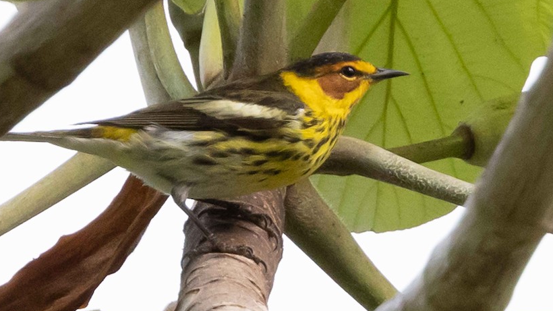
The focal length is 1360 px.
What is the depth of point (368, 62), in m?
0.498
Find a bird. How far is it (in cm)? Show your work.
Location: (231, 130)
Endpoints: (5, 139), (403, 72)
Size in the image = sqrt((403 - 5)^2 + (139 - 72)^2) = 404 px
True size: about 13.7 cm
Depth = focal length * true size / size in the image = 1360 * 13.7 / 404 = 46.1 cm
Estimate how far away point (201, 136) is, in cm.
46.9
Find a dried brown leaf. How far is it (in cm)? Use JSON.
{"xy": [56, 280], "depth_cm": 36.0}
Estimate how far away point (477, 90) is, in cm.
48.7
